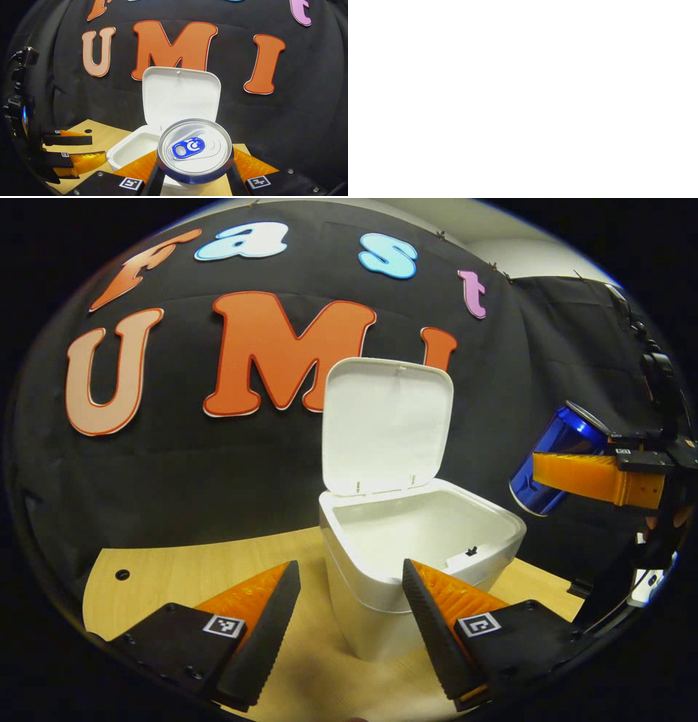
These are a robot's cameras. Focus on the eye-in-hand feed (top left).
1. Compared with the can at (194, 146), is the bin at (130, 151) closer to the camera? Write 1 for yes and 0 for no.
0
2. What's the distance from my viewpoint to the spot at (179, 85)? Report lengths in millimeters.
Somewhere near 289 mm.
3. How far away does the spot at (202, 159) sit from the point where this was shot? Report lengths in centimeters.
I'd estimate 8.8 cm.
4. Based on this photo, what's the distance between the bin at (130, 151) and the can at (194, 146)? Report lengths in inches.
Straight line: 10.2 in.
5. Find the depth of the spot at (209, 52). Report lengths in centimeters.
About 46.3 cm from the camera.
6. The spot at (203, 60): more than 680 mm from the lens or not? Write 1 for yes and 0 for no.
0
